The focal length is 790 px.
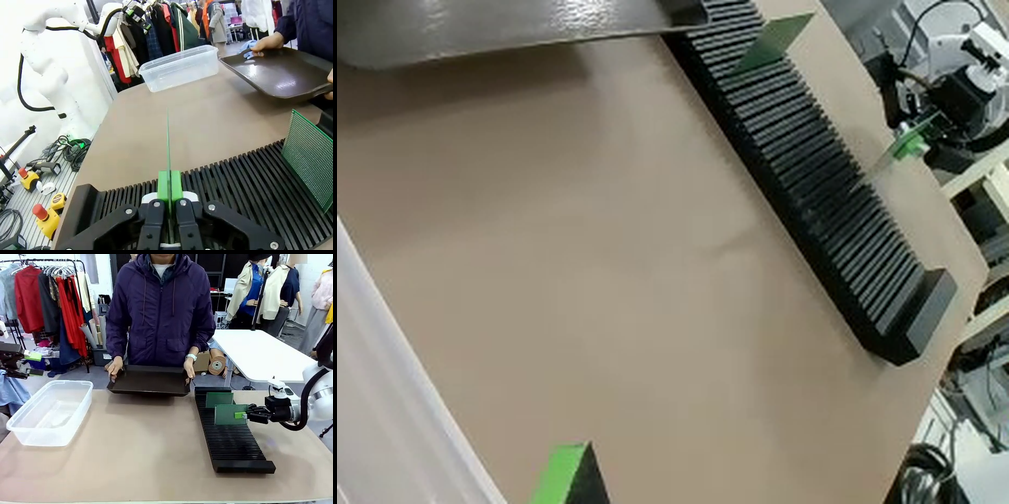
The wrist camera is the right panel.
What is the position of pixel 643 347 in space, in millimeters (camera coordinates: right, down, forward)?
(-22, 68, 563)

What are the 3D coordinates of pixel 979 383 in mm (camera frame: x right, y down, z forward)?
(1257, 555, 3079)

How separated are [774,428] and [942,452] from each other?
498mm

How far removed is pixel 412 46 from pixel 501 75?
14.0 cm

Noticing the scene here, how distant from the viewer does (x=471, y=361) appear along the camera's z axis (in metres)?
0.456

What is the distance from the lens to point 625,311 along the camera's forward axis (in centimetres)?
56.8

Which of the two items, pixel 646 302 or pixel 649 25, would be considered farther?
pixel 649 25

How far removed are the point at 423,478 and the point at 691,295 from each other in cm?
32.5

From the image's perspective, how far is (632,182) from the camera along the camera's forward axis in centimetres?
63.8

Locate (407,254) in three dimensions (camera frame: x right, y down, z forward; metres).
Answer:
(-0.159, 0.002, 0.457)

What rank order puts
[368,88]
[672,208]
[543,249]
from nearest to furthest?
1. [368,88]
2. [543,249]
3. [672,208]

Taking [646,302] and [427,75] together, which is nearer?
[427,75]

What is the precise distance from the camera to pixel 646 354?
562 millimetres

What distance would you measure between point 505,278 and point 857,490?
36.9cm

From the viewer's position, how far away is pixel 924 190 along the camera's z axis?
1.104 m

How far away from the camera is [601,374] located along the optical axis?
525 millimetres

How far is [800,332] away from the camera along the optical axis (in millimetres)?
712

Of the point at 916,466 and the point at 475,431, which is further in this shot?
the point at 916,466

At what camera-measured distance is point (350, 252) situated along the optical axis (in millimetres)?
312

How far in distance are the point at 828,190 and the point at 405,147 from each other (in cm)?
48.7

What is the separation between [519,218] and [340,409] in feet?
0.685

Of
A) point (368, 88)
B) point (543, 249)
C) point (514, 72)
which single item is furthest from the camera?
point (514, 72)

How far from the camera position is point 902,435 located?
0.758 metres
